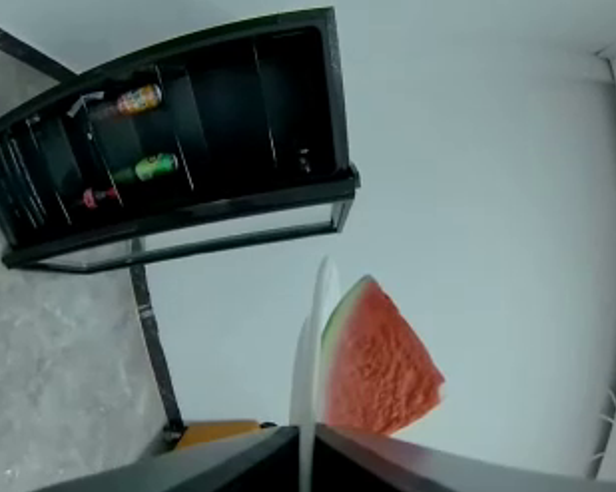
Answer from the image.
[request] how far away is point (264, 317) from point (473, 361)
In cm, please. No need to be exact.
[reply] Straight line: 105 centimetres.
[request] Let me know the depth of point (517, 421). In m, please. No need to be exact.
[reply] I'd estimate 1.35 metres.
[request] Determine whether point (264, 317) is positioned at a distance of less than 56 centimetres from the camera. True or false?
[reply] False
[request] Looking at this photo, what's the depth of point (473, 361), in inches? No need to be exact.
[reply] Roughly 51 inches from the viewpoint.
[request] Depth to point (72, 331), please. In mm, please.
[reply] Estimated at 927 millimetres.
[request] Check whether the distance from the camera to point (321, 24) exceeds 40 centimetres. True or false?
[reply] True
